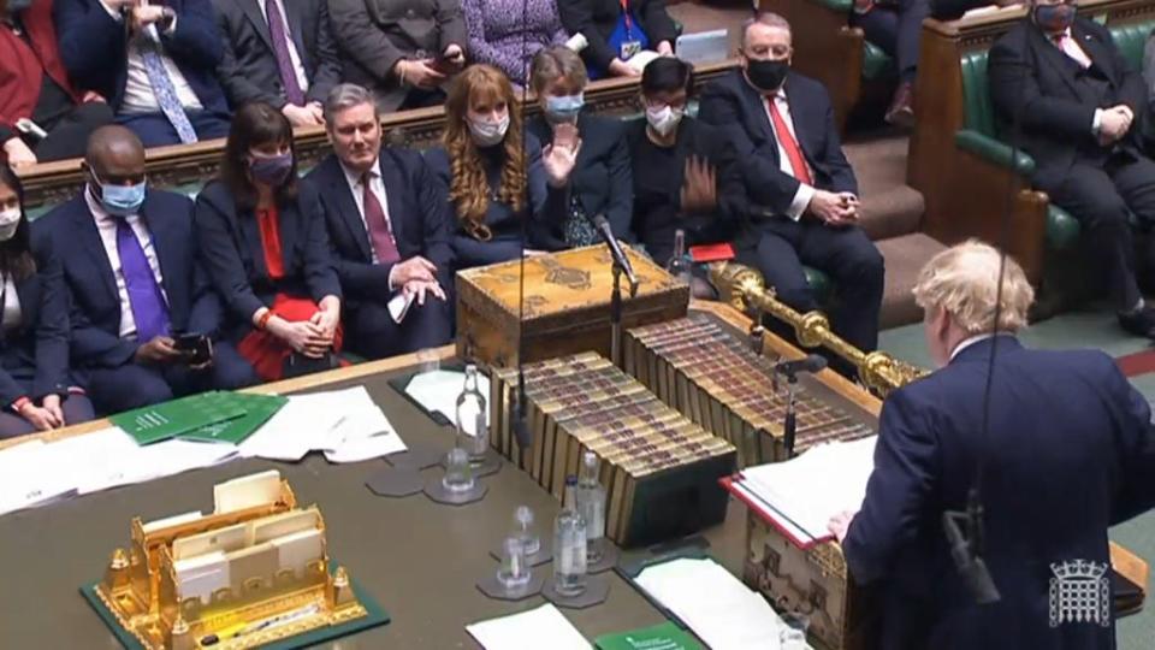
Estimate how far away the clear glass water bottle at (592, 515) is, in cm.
362.5
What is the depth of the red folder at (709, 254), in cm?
556.6
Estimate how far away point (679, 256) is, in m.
5.023
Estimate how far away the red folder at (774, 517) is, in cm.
345.1
